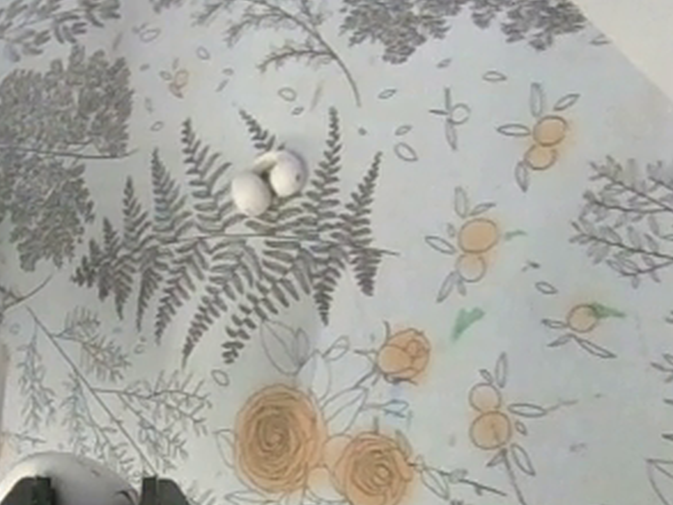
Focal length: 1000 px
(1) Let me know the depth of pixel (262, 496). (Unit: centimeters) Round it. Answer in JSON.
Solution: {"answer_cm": 35}
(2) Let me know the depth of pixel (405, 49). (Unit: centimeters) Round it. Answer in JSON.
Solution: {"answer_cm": 36}
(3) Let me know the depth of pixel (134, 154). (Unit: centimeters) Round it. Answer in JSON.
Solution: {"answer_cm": 43}
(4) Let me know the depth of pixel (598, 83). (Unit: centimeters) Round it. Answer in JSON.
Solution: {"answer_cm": 32}
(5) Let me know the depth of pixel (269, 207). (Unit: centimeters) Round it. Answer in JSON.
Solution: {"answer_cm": 38}
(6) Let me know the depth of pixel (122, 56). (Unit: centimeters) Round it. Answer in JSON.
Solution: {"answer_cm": 45}
